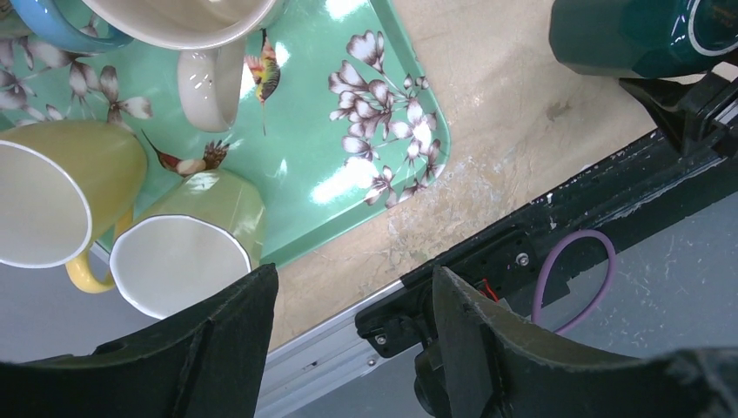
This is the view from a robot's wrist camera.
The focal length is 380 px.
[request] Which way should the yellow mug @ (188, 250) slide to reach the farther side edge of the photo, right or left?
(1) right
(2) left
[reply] 1
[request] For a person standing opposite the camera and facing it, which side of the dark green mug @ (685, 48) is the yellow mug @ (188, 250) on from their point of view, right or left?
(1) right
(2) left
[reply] 1
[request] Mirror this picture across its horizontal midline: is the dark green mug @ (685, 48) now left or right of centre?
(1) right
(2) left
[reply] 1
